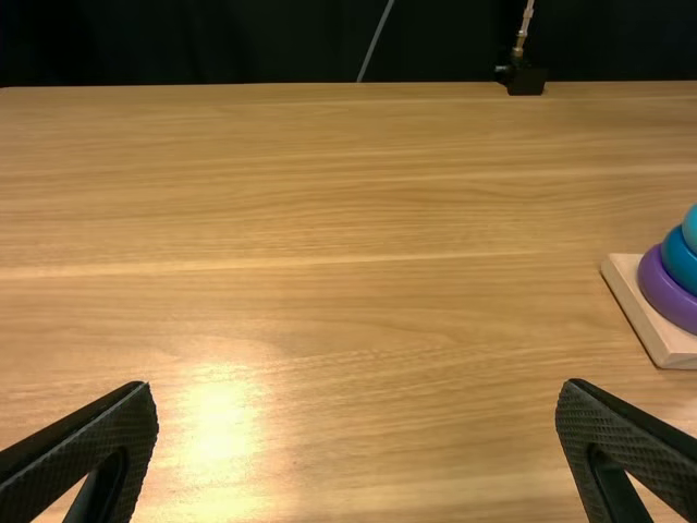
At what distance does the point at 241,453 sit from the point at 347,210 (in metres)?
0.211

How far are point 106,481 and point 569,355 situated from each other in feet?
0.832

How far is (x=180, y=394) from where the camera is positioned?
230mm

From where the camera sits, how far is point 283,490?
7.69 inches

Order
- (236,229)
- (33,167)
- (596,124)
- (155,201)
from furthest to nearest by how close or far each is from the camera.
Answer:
1. (596,124)
2. (33,167)
3. (155,201)
4. (236,229)

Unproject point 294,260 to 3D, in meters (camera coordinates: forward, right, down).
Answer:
(0.312, -0.042, 0.001)

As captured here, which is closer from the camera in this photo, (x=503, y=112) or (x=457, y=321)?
(x=457, y=321)

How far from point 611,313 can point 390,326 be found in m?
0.148

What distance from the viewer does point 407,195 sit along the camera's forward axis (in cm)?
37.9

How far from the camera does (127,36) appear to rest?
1.783ft

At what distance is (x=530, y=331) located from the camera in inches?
10.52

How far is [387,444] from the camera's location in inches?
8.36

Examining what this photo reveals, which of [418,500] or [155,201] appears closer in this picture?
[418,500]

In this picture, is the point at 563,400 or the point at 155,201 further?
the point at 155,201

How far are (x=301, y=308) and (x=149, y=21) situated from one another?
477mm

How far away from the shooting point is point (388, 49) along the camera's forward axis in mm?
577

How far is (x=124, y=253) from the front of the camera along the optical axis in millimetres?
315

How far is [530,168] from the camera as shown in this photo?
1.372 feet

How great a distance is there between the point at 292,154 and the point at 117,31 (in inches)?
12.77

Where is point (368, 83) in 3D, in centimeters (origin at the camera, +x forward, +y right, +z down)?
(58.1, 2.2, -24.1)

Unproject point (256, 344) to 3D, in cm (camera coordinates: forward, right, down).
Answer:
(25.6, -5.8, 5.1)

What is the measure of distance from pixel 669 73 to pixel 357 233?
2.107 feet

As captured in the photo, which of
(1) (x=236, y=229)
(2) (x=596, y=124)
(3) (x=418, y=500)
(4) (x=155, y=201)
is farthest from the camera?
(2) (x=596, y=124)
